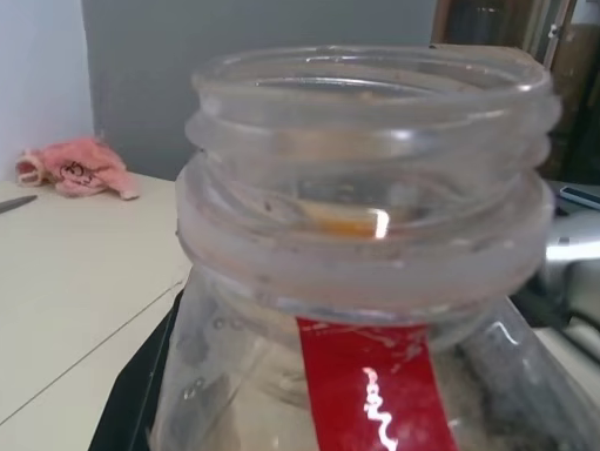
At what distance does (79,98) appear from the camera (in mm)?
792

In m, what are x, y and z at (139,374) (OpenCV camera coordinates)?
(-0.025, 0.023, 0.070)

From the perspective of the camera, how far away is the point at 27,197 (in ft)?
2.031

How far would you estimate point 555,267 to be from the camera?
0.246m

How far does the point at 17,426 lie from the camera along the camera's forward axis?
280 millimetres

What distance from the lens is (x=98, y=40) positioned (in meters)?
0.773

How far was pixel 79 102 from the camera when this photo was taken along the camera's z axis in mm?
794

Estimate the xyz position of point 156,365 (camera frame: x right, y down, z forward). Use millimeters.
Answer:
(-23, 22, 71)

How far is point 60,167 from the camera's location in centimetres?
64.5

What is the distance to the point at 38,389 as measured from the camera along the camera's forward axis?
310mm

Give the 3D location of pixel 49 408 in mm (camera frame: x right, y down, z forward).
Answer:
(-167, 122, 296)

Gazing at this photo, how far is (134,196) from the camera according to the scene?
0.662m
